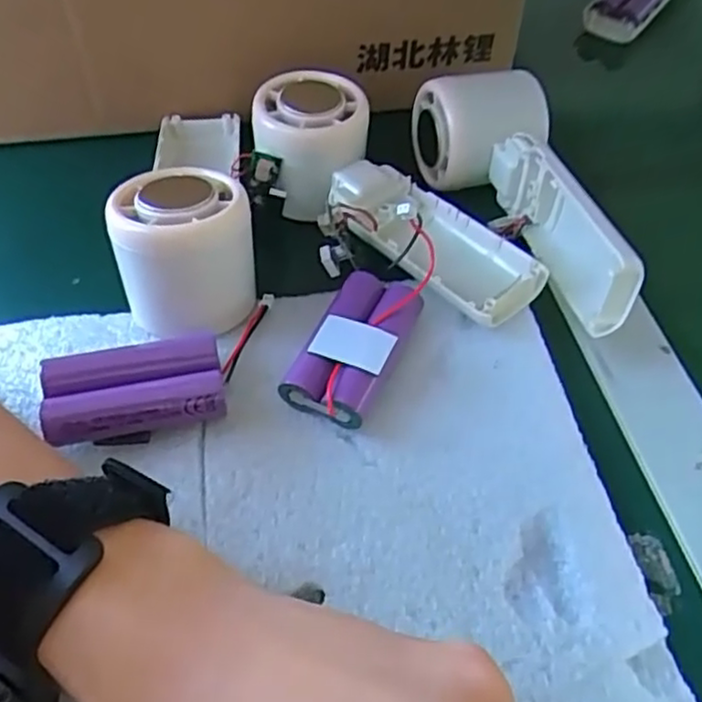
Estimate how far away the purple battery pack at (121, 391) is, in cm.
26.6
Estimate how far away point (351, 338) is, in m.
0.27
